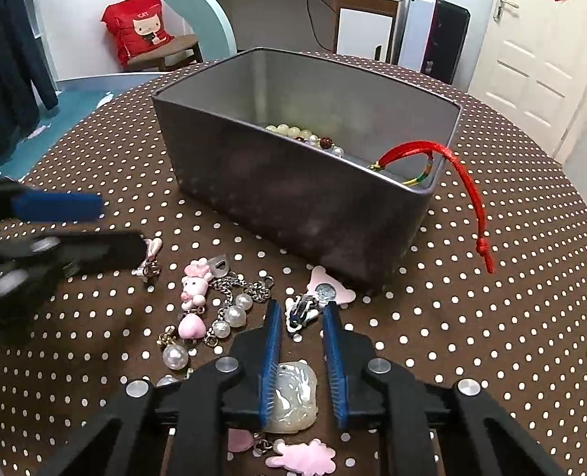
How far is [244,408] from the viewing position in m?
0.062

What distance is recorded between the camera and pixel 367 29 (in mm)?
1161

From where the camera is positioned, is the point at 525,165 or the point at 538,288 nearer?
the point at 538,288

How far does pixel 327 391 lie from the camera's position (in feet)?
0.366

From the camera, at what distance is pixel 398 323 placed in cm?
13.0

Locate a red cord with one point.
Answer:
[458, 169]

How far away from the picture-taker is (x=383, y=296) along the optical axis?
0.140 meters

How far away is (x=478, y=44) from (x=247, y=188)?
2125mm

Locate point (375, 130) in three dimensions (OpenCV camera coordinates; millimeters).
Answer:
(53, -71, 180)

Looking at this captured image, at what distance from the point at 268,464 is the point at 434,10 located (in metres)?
1.715

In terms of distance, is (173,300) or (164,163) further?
(164,163)

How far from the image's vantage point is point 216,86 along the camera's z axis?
169 millimetres

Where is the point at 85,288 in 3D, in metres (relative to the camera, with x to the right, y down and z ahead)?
(-0.120, 0.029, 0.137)

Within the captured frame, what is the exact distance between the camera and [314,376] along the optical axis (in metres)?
0.109

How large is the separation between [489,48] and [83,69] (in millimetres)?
2466

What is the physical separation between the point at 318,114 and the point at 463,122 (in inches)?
6.96

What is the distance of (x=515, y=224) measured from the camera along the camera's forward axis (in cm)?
17.0

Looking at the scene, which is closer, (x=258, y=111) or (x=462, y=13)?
(x=258, y=111)
